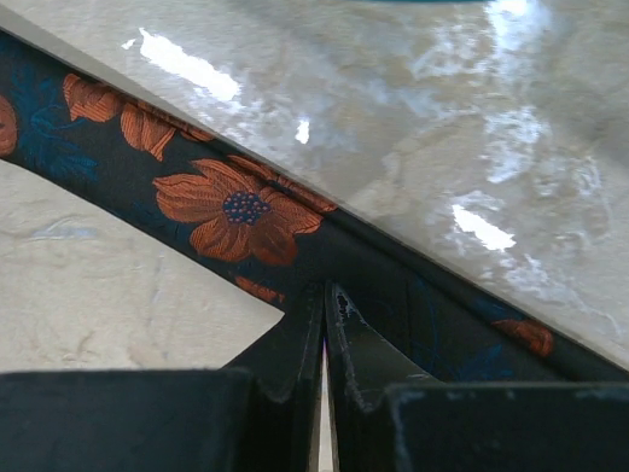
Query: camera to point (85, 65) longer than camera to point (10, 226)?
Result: No
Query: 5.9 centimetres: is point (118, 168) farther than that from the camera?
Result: Yes
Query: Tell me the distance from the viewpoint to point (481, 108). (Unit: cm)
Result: 12.4 centimetres
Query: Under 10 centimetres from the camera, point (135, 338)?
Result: No
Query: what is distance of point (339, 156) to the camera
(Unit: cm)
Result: 13.5 centimetres
